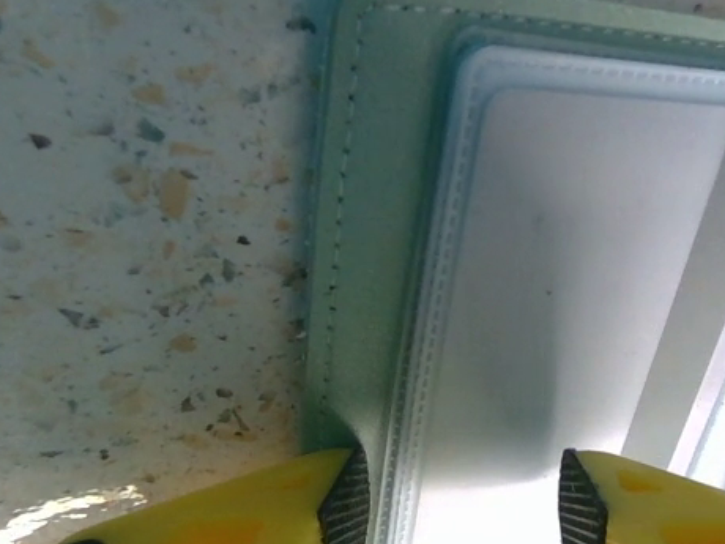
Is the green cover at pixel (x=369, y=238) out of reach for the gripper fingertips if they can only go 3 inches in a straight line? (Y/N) N
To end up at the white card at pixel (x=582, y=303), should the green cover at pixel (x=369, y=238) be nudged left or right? Right
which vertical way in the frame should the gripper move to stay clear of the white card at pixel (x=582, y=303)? Down
